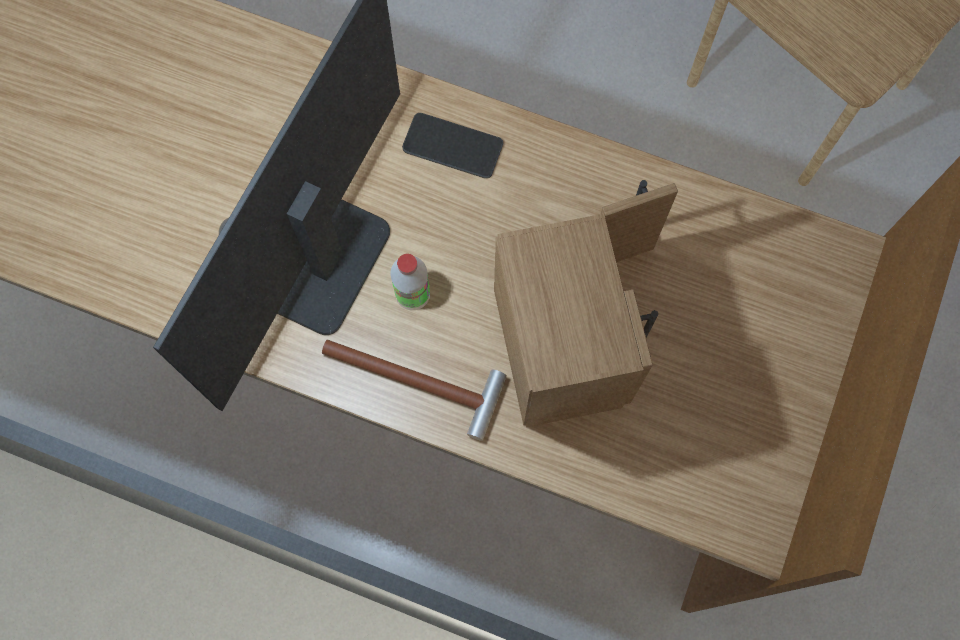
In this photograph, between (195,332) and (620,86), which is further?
(620,86)

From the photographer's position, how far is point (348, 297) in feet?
6.180

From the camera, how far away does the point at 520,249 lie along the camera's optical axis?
165.0 cm

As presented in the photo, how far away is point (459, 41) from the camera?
3.023m

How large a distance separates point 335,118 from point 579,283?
0.419 metres

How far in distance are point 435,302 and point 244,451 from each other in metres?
1.017

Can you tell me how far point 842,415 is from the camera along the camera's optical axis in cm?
175.7

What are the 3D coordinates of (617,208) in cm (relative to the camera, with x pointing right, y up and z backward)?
(19.7, 16.0, -166.7)

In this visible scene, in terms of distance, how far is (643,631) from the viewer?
260.9 centimetres

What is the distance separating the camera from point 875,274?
1.897m

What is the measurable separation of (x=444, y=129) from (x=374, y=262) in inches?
10.35

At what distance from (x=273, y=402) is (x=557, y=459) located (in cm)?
111.8

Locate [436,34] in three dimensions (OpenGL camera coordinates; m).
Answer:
(-0.113, 0.743, -3.029)

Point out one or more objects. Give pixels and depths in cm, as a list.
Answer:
- monitor (292, 219): 164.8 cm
- bottle (410, 282): 177.3 cm

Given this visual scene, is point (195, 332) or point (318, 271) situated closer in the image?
point (195, 332)

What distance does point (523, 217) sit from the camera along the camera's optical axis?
193.3cm

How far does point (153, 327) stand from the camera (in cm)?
188.0

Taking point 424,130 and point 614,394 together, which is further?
point 424,130
